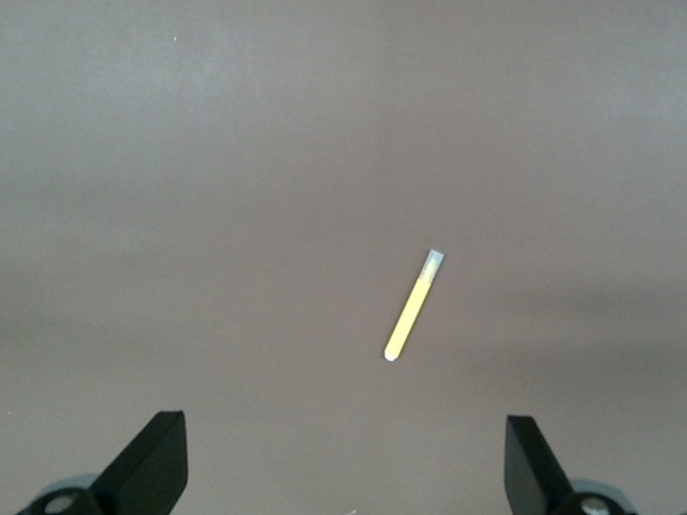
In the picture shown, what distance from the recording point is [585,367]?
23.40 inches

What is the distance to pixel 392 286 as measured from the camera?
1.957ft

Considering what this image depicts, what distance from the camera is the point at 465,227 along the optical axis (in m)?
0.577

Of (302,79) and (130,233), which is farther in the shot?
(130,233)

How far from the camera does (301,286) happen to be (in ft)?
1.988

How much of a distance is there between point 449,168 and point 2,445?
23.98 inches

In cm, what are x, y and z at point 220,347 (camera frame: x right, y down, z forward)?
(-13.7, 10.1, 62.8)

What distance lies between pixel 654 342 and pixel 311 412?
39.5cm

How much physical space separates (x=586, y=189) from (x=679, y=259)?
13.0 centimetres

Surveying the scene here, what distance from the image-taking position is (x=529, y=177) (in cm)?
56.0

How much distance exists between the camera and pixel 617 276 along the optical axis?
22.50 inches

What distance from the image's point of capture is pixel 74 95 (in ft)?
1.925

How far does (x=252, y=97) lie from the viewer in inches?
22.45

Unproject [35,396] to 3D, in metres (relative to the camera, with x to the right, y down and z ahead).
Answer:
(-0.353, 0.160, 0.658)

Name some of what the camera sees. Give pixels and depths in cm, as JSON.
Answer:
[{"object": "yellow pen", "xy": [413, 305], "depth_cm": 59.6}]

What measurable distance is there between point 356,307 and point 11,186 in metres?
0.397

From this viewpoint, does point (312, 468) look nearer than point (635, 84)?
No
